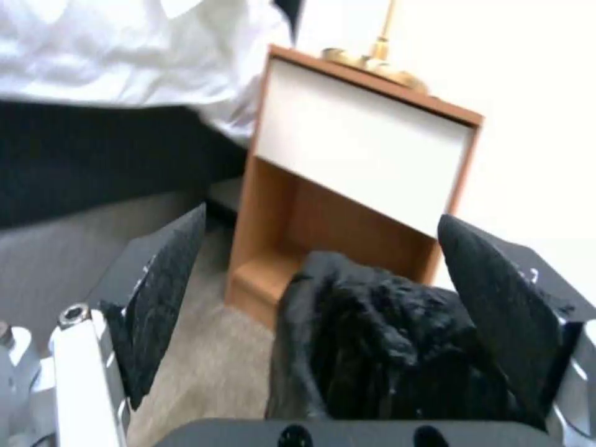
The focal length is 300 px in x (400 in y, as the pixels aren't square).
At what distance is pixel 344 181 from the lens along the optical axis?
21.90 inches

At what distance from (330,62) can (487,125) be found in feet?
1.48

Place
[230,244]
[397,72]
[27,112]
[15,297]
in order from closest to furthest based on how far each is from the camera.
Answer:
[27,112]
[15,297]
[397,72]
[230,244]

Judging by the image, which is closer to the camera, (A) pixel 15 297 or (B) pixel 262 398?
(A) pixel 15 297

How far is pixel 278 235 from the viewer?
86.3 centimetres

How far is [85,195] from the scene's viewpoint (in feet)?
1.39

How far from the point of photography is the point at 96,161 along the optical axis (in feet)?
1.37

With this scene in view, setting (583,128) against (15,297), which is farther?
(583,128)

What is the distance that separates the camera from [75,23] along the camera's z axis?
292 mm

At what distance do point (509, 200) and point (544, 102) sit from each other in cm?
17.8

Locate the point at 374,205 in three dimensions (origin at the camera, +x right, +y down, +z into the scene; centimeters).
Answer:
(14.1, -2.4, 54.3)

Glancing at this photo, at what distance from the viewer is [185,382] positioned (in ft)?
1.63

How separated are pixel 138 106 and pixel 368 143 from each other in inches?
14.21

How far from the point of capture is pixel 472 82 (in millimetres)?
726

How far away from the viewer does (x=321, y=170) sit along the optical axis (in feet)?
1.87

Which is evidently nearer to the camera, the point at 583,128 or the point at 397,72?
the point at 397,72

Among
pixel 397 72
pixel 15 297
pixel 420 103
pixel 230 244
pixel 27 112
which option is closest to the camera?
pixel 27 112

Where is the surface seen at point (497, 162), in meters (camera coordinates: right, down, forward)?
(0.494, -0.109, 0.731)

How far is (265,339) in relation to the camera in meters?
0.65

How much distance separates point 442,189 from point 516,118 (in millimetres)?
375

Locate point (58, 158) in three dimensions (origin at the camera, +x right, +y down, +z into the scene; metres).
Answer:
(-0.293, -0.060, 0.370)

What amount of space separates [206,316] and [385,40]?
0.57 m

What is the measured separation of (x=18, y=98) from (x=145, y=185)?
0.22m
